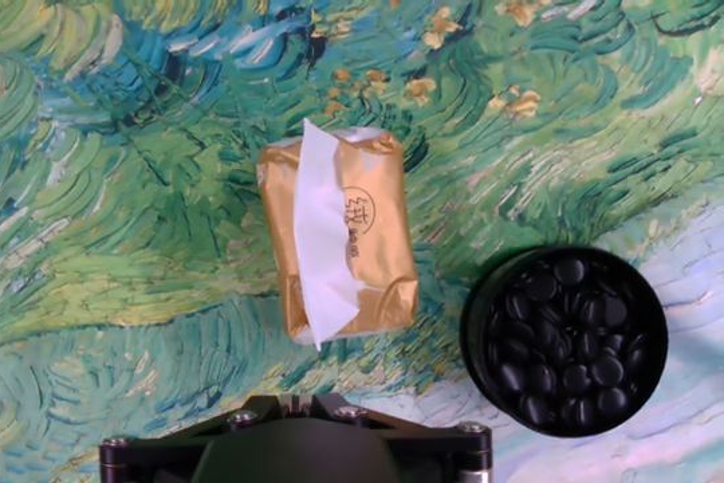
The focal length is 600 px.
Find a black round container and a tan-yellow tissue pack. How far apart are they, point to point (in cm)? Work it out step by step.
Black round container: pixel (563, 341), depth ~ 40.5 cm
Tan-yellow tissue pack: pixel (382, 242), depth ~ 39.2 cm
Difference across the image ~ 13.9 cm
Depth difference = 40.5 - 39.2 = 1.3 cm
Distance = sqrt(difference across the image**2 + depth difference**2) = sqrt(13.9**2 + 1.3**2) = 14.0 cm
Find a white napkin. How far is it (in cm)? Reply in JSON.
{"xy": [322, 242], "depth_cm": 35.8}
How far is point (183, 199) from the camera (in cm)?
44.1
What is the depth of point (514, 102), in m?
0.45
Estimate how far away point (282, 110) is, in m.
0.44
